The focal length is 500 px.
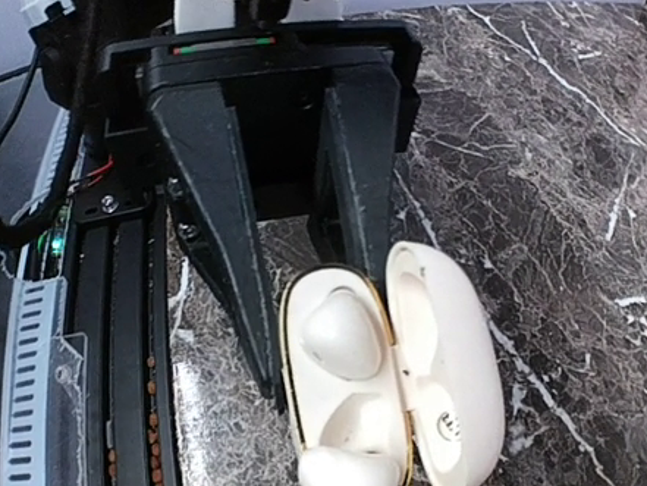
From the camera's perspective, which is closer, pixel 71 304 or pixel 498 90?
pixel 71 304

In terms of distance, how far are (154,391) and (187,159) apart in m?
0.224

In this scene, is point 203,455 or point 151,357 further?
point 151,357

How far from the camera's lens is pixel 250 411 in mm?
280

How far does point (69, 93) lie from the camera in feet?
1.080

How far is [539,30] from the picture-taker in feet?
1.698

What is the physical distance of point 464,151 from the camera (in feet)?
1.303

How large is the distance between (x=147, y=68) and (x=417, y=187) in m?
0.276

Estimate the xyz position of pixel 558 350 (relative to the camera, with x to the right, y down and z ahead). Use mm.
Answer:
(147, 67, 288)

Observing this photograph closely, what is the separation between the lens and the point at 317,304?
4.00 inches

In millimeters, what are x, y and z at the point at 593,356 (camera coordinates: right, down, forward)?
(172, 72, 283)

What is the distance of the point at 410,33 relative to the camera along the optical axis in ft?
0.496

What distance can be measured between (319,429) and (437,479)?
1.03 inches

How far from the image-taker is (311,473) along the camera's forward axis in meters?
0.082

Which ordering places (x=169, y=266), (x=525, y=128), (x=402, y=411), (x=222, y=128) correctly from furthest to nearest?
(x=525, y=128) → (x=169, y=266) → (x=222, y=128) → (x=402, y=411)

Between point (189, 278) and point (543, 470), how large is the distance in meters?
0.257

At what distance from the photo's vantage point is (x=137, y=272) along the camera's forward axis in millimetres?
344

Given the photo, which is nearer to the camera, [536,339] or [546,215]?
[536,339]

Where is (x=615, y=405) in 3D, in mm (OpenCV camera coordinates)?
(179, 100, 261)

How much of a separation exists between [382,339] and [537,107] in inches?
15.86

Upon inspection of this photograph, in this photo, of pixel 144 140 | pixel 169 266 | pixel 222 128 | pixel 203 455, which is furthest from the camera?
pixel 169 266

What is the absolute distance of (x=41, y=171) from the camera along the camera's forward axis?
1.373ft

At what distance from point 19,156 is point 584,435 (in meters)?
0.530
